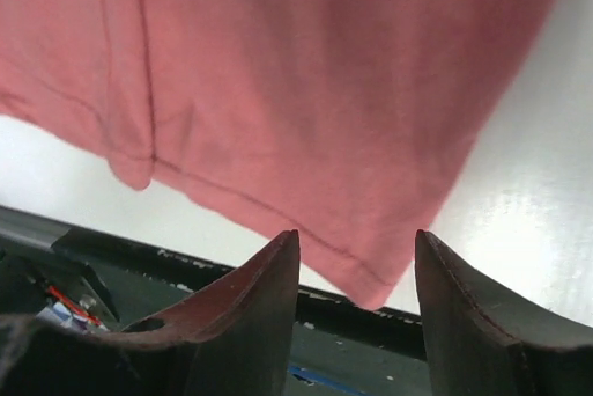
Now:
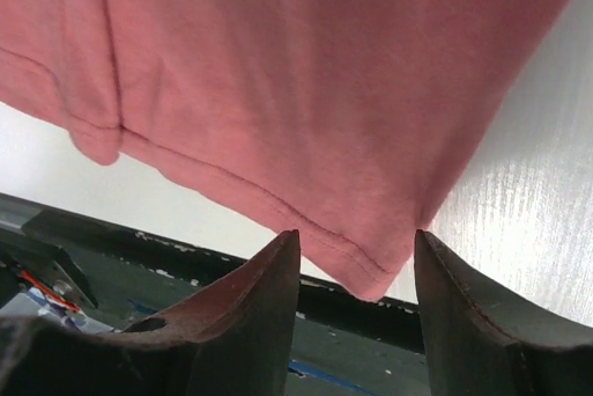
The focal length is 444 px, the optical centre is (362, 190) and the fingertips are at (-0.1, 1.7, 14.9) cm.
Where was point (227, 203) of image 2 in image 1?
[246, 224]
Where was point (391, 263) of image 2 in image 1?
[389, 276]
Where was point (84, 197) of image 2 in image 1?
[116, 219]
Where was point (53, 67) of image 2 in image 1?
[98, 107]
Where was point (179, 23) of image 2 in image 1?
[213, 75]
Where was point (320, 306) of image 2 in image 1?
[327, 316]
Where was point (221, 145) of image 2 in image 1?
[242, 173]
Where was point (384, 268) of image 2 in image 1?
[384, 280]
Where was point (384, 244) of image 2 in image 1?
[383, 260]
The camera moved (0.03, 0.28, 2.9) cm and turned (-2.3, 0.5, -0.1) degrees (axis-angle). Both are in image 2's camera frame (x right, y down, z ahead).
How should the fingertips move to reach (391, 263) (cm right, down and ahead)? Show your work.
Same point in image 1: (389, 276)
Lens distortion: small
Corrected for the turn = (389, 276) rotated by (2.3, -0.5, 0.1) degrees = (385, 258)
Disparity in x = 385 − 391 = -6 px, too small to triangulate
Depth by eye ≈ 17.1 cm
Right of the camera = (x − centre x) × depth ÷ focal length = (391 − 362) × 17.1 ÷ 444 = 1.1 cm
Down from the camera = (y − centre y) × depth ÷ focal length = (263 − 190) × 17.1 ÷ 444 = 2.8 cm
Offset = (right, down, depth) − fingertips = (1.1, 2.8, 17.1) − (-0.1, 1.7, 14.9) = (1.2, 1.1, 2.2) cm
Between the fingers? no
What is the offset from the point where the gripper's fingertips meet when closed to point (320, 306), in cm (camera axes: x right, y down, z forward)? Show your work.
Same point in image 1: (327, 316)
Lens distortion: small
Corrected for the turn = (327, 316) rotated by (2.3, -0.5, 0.1) degrees = (323, 297)
Disparity in y = 297 − 306 = -9 px, too small to triangulate
Depth by eye ≈ 24.7 cm
Right of the camera = (x − centre x) × depth ÷ focal length = (320 − 362) × 24.7 ÷ 444 = -2.3 cm
Down from the camera = (y − centre y) × depth ÷ focal length = (306 − 190) × 24.7 ÷ 444 = 6.5 cm
Offset = (right, down, depth) − fingertips = (-2.3, 6.5, 24.7) − (-0.1, 1.7, 14.9) = (-2.2, 4.8, 9.8) cm
Between the fingers? no
